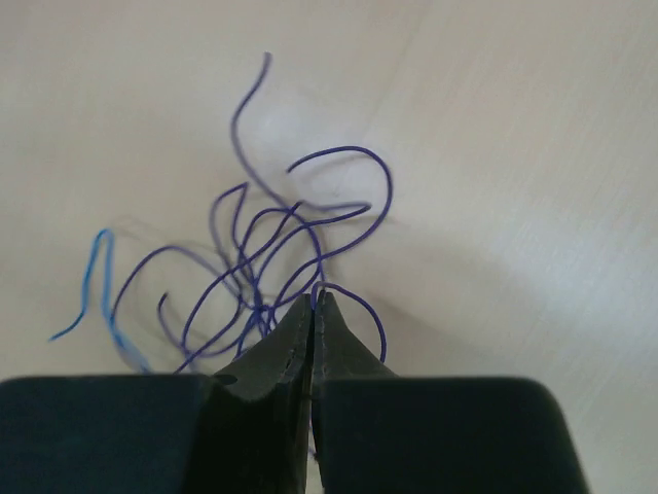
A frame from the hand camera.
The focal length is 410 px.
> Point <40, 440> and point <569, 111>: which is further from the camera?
point <569, 111>
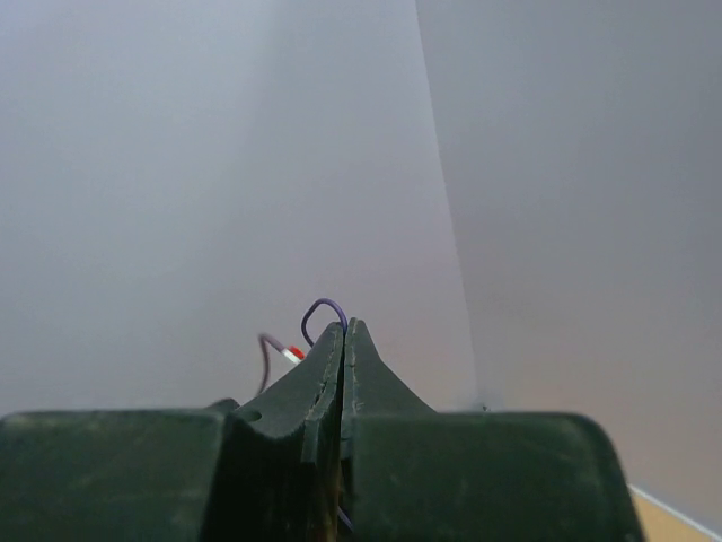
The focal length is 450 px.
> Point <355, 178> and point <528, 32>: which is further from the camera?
point <355, 178>
